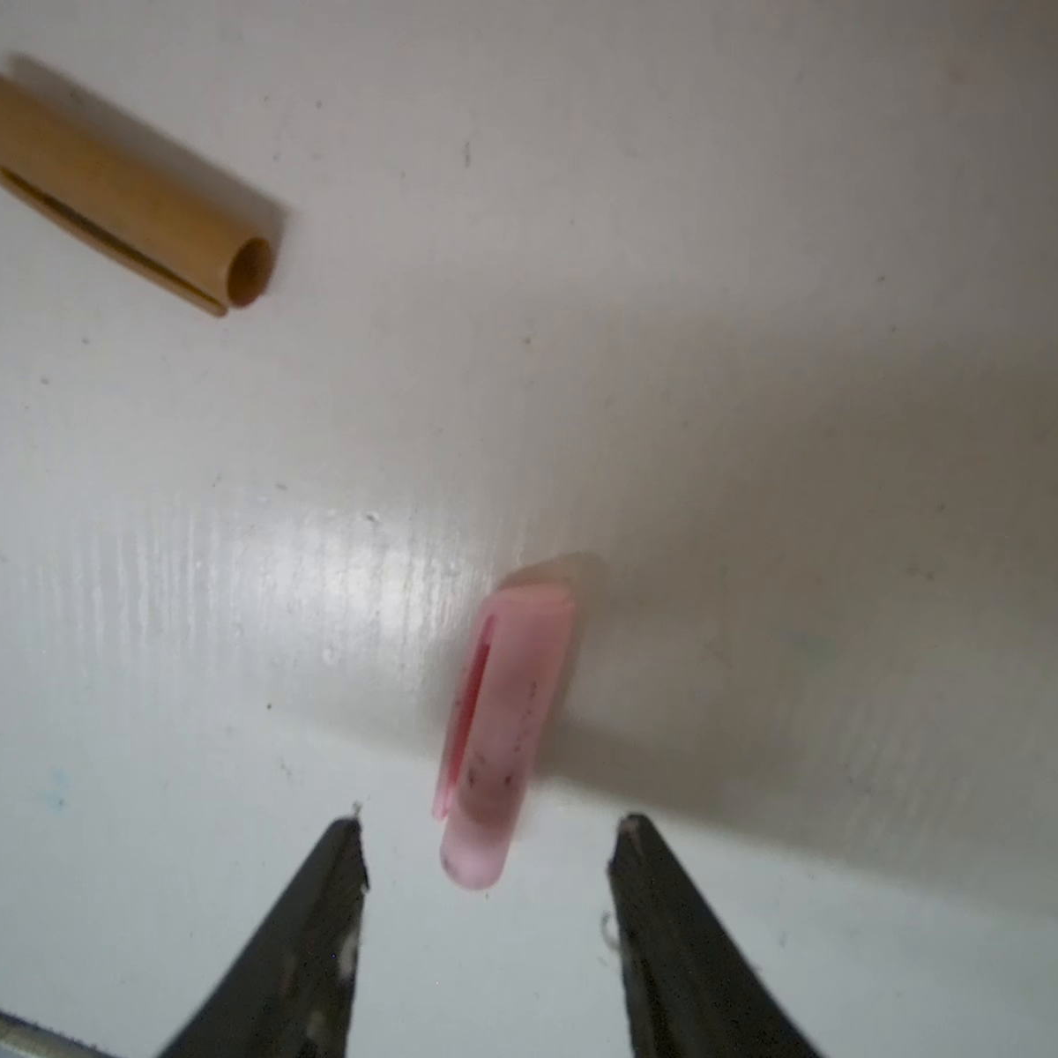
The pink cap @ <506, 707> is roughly 1.9 centimeters across.
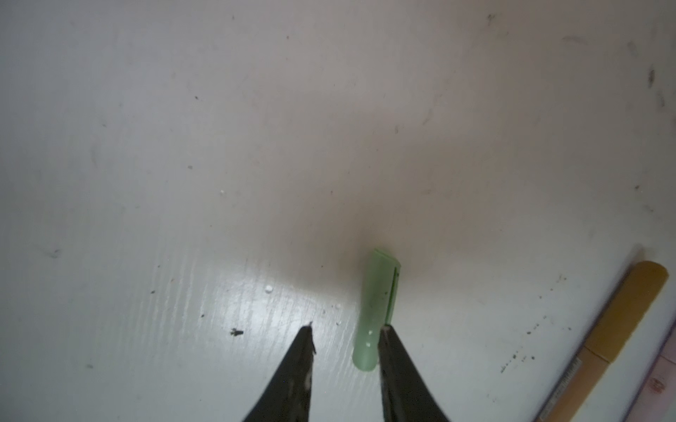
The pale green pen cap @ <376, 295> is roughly 1.7 centimeters across.
